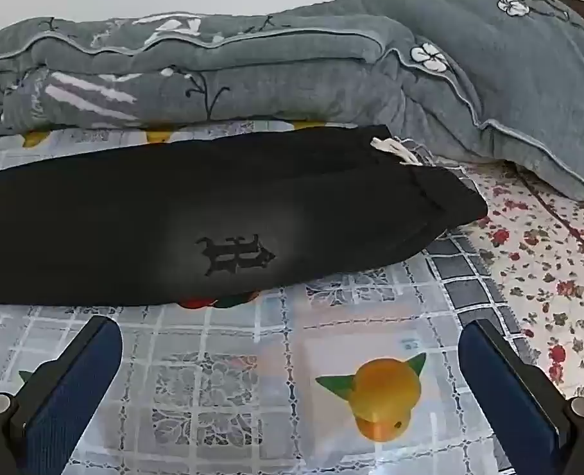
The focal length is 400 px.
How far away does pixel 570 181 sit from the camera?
1.550 ft

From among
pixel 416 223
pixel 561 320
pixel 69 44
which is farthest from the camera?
pixel 69 44

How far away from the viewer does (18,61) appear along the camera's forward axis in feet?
1.902

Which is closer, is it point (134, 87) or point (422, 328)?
point (422, 328)

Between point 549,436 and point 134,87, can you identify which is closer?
point 549,436

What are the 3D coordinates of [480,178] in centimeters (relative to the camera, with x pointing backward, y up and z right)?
(-55.3, 8.6, 28.8)

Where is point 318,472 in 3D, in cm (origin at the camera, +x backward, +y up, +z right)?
(-23.8, -16.2, 1.8)

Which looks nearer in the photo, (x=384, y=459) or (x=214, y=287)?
(x=384, y=459)

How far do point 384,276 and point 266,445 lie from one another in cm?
19.1

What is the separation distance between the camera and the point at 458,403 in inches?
10.38

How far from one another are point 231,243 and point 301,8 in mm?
641

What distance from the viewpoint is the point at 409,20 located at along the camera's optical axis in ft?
2.103

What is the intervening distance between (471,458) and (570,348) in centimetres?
14.4

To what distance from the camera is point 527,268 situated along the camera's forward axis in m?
0.372

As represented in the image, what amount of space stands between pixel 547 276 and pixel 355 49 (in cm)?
41.7

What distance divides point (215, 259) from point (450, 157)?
416mm

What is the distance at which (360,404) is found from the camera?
267mm

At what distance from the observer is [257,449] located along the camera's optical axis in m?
0.245

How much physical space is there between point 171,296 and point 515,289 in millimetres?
328

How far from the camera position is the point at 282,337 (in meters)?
0.313

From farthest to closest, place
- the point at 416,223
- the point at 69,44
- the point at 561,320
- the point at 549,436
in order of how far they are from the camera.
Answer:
the point at 69,44 → the point at 416,223 → the point at 561,320 → the point at 549,436

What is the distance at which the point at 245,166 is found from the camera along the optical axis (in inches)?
20.75

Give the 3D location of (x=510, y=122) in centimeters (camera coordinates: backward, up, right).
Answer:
(-49.6, 16.2, 31.9)
